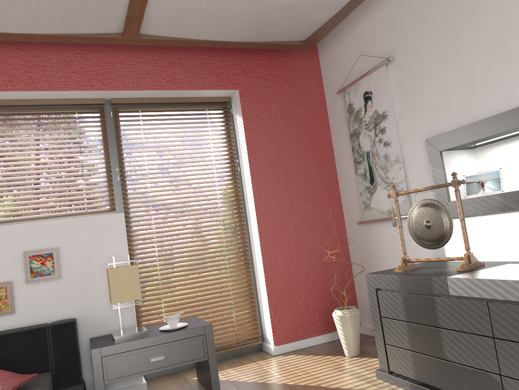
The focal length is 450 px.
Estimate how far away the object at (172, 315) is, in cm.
281.7
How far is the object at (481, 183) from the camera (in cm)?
263.7
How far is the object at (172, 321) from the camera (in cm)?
280.7
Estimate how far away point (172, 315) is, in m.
2.790
